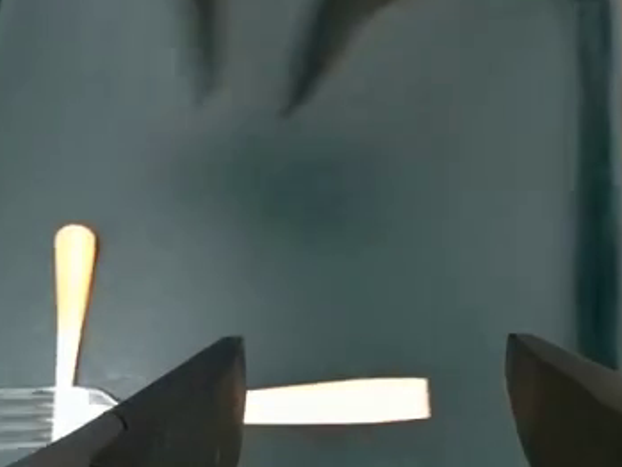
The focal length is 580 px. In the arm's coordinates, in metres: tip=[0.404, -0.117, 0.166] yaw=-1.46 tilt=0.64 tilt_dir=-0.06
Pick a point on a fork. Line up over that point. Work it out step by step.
Fork: pixel (335, 401)
Where the gripper would land: (301, 399)
Offset right in the picture ≈ 0.016 m
Offset up in the picture ≈ -0.002 m
Picture right, in the arm's axes = (cos(yaw), sin(yaw)) = (cos(-1.46), sin(-1.46)) = (0.111, -0.994)
Picture up, in the arm's axes = (-sin(yaw), cos(yaw)) = (0.994, 0.111)
Move = offset right × picture right + offset up × picture up = 0.016 × (0.111, -0.994) + (-0.002) × (0.994, 0.111) = (0.000, -0.016) m
New position = tip + move = (0.404, -0.117) + (0.000, -0.016) = (0.404, -0.133) m
Distance to move = √(0.000² + (-0.016)²) = 0.016 m
Already lined up (within 0.02 m)? 0.016 < 0.02, so yes
